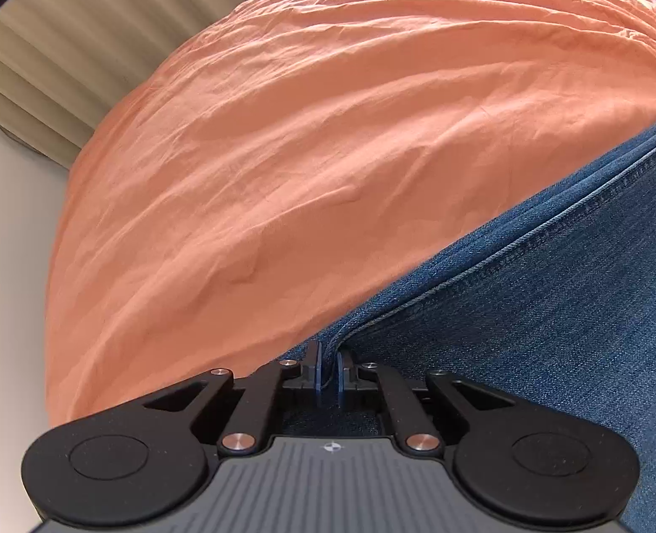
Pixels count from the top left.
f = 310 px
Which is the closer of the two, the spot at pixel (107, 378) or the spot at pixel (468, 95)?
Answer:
spot at pixel (468, 95)
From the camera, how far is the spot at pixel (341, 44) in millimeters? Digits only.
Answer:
300
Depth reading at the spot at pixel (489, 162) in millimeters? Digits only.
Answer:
184
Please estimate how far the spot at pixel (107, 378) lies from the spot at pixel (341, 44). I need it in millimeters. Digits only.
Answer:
451
